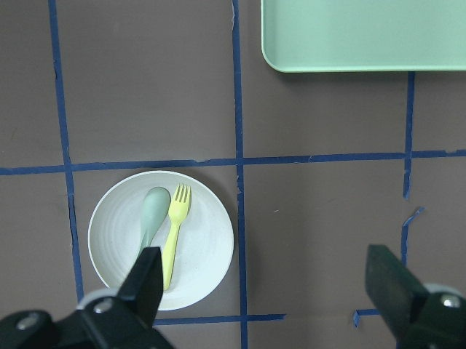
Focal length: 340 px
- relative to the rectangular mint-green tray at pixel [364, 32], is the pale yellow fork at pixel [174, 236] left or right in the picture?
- Left.
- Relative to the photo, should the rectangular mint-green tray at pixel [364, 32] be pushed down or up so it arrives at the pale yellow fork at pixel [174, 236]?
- Down.
